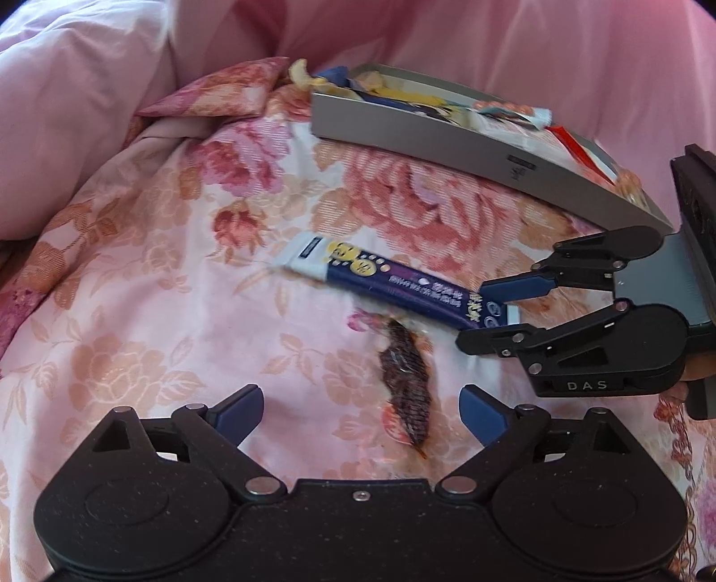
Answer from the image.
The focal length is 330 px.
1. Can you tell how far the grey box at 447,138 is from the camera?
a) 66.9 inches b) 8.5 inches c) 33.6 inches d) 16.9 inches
b) 8.5 inches
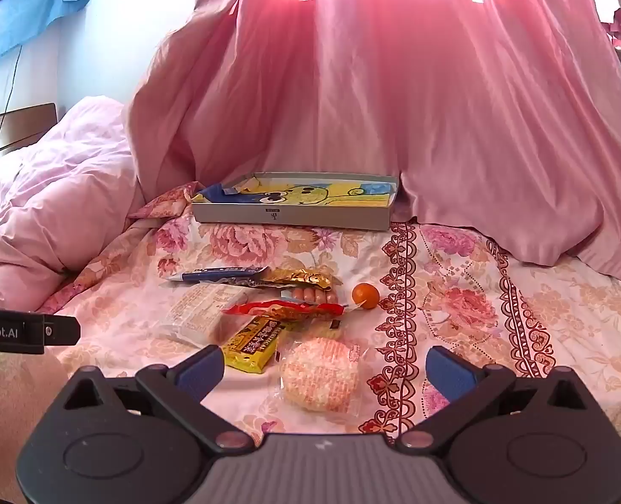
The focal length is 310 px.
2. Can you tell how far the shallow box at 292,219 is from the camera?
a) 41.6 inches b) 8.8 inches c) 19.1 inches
c) 19.1 inches
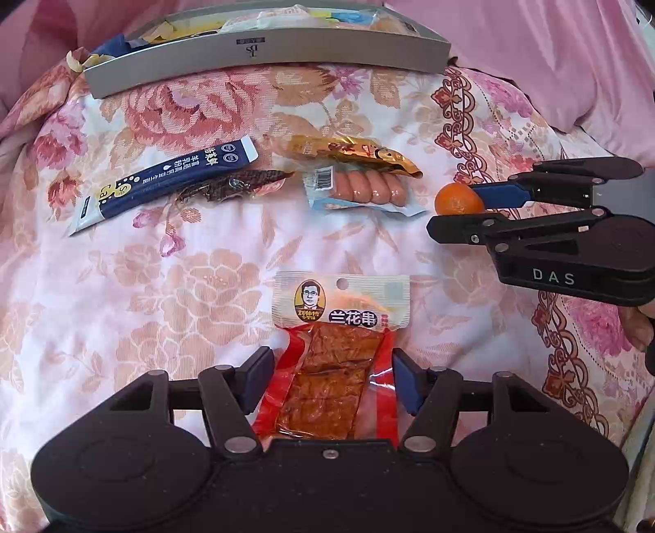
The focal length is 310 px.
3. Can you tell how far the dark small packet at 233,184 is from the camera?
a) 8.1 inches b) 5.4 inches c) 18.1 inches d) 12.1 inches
a) 8.1 inches
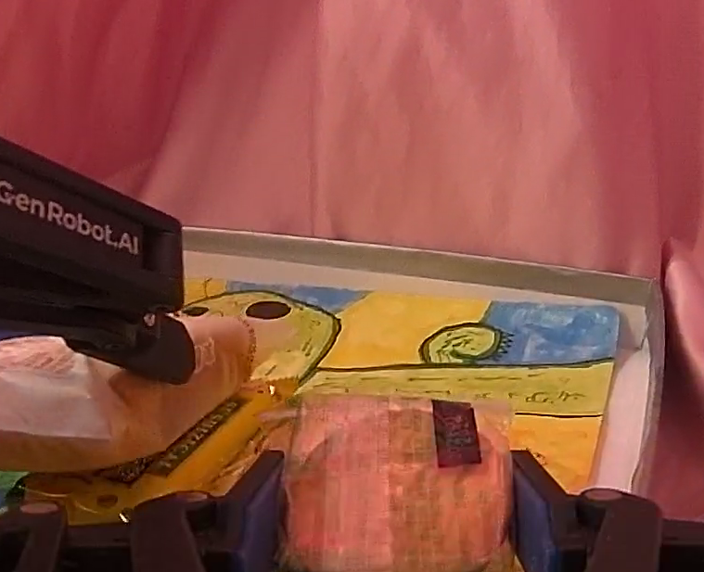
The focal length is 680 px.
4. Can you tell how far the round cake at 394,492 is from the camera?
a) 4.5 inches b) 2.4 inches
a) 4.5 inches
